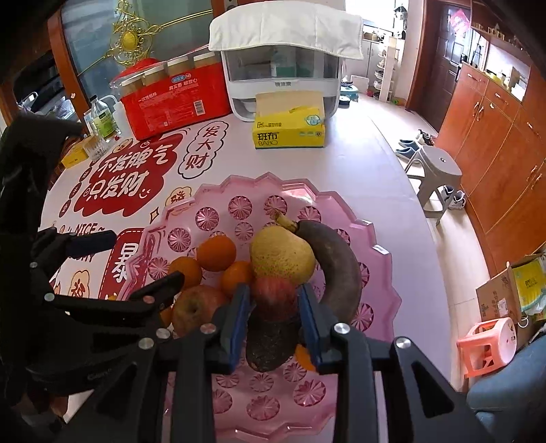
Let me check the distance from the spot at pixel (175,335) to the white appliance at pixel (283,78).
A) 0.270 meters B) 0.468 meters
B
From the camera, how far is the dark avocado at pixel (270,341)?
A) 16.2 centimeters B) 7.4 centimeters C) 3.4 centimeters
A
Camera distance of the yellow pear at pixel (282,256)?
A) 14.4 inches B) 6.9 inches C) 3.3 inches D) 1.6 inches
B
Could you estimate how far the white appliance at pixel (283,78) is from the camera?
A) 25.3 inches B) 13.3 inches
B
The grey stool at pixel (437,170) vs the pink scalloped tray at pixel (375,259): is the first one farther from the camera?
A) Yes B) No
A
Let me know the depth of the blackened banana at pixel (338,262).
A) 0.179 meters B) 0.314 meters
A
